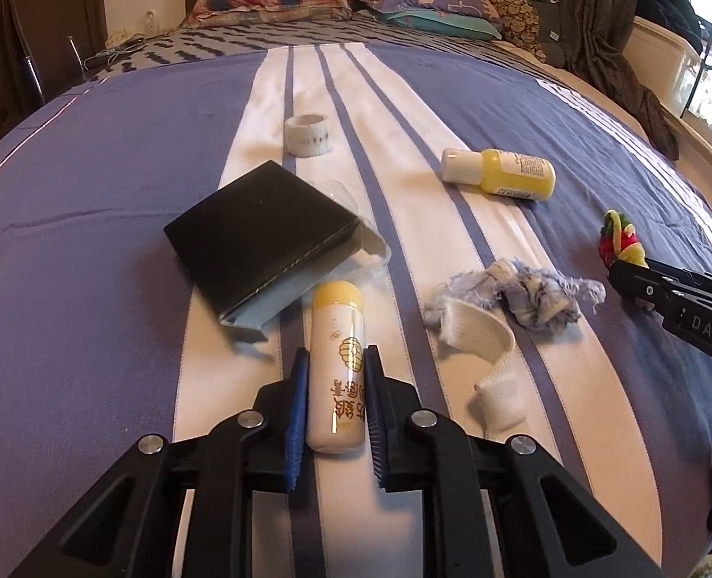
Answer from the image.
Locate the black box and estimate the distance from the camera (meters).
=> (261, 236), 0.131 m
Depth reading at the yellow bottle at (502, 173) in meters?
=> The yellow bottle at (502, 173) sits about 0.188 m away.
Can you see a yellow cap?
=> yep
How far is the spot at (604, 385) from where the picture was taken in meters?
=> Close to 0.120 m.
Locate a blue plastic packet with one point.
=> I don't see any blue plastic packet in this image.
